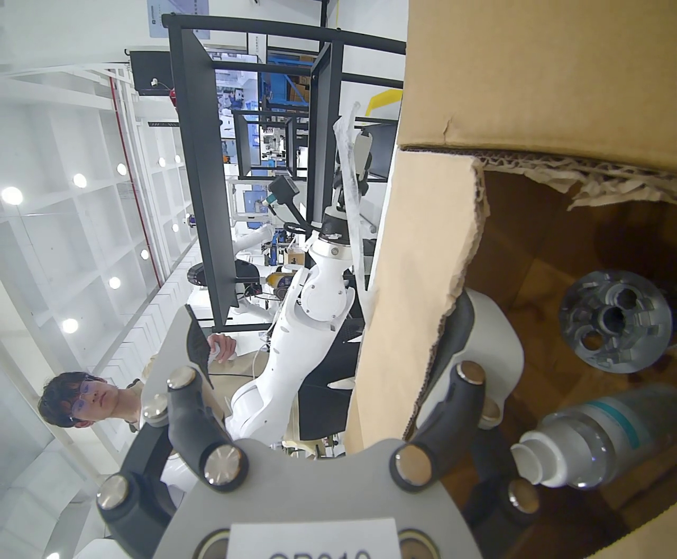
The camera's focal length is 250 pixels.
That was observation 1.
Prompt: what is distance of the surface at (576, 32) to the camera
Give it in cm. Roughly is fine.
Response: About 6 centimetres

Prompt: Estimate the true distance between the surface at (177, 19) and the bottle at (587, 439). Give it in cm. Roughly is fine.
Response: About 77 centimetres

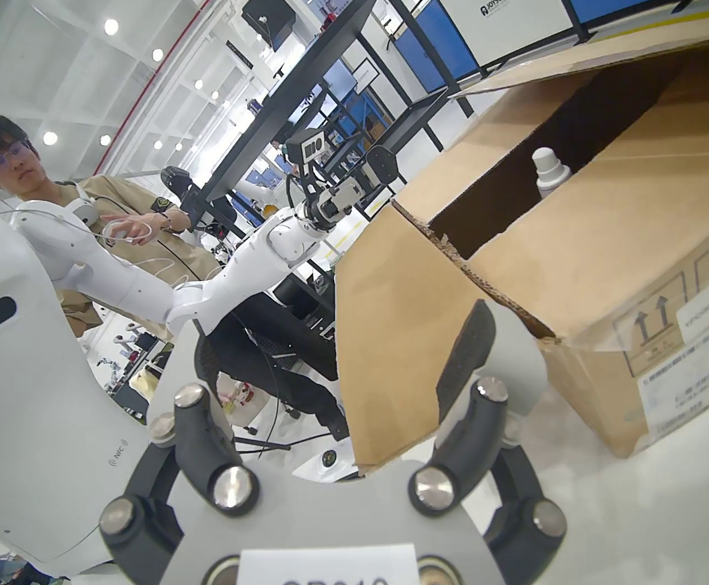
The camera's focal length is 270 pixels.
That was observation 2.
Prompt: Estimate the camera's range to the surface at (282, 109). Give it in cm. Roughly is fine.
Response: About 80 centimetres

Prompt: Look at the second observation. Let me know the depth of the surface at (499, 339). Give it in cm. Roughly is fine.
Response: About 8 centimetres

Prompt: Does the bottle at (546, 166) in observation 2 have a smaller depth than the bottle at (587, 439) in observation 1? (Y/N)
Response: N

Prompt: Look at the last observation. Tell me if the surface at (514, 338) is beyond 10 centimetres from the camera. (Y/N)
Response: N

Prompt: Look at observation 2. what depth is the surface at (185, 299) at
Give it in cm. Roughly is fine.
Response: About 62 centimetres

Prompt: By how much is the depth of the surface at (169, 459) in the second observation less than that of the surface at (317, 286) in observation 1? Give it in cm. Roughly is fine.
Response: 33 centimetres

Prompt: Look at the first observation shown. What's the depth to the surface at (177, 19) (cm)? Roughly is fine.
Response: About 43 centimetres

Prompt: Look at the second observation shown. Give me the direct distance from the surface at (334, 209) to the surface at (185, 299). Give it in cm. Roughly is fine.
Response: About 43 centimetres

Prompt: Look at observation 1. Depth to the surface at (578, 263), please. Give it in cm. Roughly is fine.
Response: About 20 centimetres

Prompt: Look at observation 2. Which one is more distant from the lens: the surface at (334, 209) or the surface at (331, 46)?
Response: The surface at (331, 46)

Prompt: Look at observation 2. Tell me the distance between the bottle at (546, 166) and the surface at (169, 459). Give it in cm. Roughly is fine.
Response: About 29 centimetres

